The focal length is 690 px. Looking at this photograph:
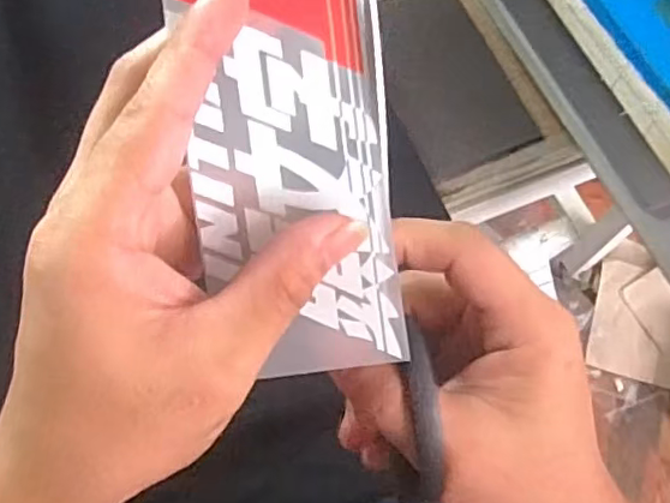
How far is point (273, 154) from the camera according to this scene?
0.686 feet

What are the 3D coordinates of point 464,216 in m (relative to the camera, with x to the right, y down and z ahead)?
(0.122, -0.037, 0.670)

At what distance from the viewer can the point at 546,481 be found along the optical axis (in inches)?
9.34

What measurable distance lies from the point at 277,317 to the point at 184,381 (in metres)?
0.030

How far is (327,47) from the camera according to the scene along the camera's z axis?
202mm

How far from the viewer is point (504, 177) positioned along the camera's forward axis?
67.1 cm

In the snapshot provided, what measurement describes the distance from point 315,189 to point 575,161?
50.9 cm

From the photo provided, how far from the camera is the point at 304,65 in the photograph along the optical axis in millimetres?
202

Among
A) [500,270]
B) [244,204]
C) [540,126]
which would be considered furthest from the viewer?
[540,126]

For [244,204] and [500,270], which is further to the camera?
[500,270]

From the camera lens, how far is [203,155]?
204mm

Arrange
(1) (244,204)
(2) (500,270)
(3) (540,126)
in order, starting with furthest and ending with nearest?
(3) (540,126) → (2) (500,270) → (1) (244,204)

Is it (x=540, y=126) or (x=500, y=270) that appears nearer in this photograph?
(x=500, y=270)

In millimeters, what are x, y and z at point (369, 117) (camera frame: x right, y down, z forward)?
(10, -42, 210)

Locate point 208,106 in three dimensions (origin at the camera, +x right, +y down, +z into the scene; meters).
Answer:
(-0.038, -0.043, 0.199)

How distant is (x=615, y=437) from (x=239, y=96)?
1.401m

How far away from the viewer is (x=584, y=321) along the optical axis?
4.805ft

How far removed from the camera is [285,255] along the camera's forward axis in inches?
7.76

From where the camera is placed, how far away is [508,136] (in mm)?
685

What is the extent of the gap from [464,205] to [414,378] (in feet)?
1.524

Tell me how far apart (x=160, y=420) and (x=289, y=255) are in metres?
0.055

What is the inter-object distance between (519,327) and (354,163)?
0.261 feet
